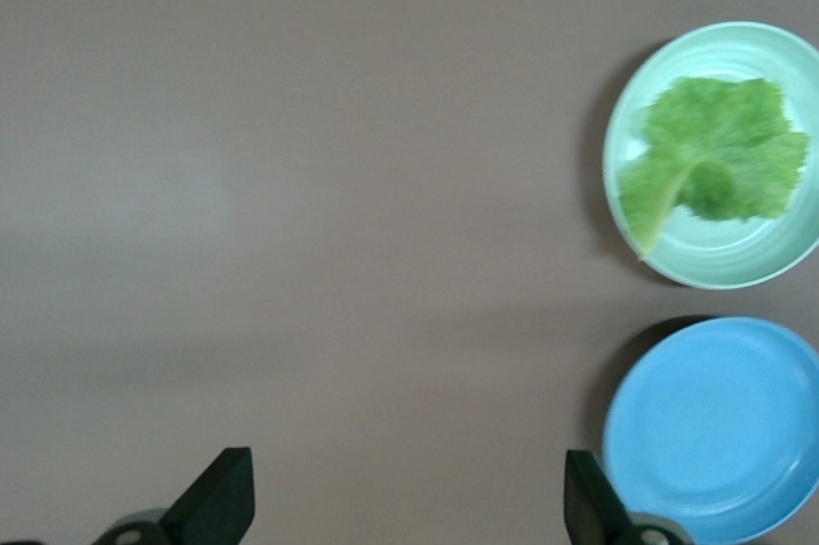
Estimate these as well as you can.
> Would the gripper fingertips be able to reach the lettuce leaf by moving at most 500 mm in a straight line?
yes
> Say whether the plate near (721,426) appears up or down from the lettuce leaf in the image.
down
> Which direction should the gripper move sideways to line up with the plate near (721,426)?
right
